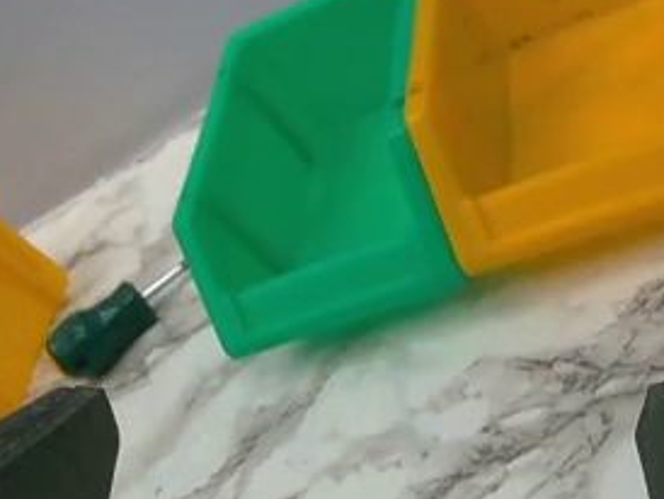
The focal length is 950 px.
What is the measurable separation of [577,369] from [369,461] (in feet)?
0.31

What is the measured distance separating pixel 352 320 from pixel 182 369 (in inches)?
4.19

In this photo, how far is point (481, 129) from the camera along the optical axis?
16.58 inches

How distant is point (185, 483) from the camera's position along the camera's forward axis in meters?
0.44

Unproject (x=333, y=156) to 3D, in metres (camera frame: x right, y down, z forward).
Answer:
(0.002, -0.052, 0.536)

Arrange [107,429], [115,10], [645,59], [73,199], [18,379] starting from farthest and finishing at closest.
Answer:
1. [73,199]
2. [115,10]
3. [18,379]
4. [645,59]
5. [107,429]

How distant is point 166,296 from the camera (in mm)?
555

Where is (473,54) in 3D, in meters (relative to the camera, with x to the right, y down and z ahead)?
(0.068, -0.092, 0.452)

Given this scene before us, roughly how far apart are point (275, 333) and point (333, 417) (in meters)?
0.04

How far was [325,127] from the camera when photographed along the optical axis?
1.779 feet

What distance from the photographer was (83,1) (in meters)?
0.64

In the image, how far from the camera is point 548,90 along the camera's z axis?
18.18 inches

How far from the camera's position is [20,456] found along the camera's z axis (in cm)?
11.8

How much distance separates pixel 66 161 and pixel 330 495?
1.361ft

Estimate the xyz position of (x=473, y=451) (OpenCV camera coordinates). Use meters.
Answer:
(0.054, 0.077, 0.357)

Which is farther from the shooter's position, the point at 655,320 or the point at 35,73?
the point at 35,73

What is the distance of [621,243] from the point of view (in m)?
0.38

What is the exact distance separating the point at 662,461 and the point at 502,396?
0.23 meters

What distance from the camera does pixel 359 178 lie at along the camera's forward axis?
51.1 cm

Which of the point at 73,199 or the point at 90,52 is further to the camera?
the point at 73,199

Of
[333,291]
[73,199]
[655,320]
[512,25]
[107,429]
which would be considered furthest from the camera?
[73,199]

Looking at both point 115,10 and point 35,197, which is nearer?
point 115,10

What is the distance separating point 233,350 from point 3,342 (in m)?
0.20
